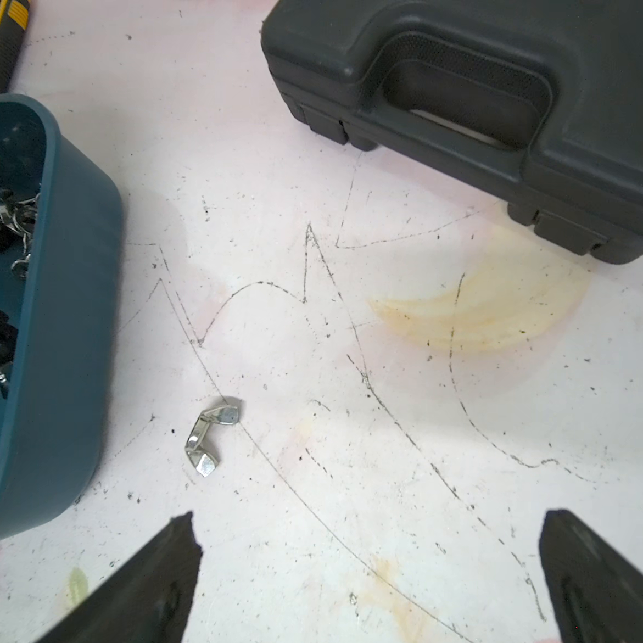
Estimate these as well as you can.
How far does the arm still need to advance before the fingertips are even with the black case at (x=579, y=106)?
11.8 cm.
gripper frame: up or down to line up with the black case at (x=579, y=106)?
Up.
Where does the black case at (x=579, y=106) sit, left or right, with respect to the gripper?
Right.
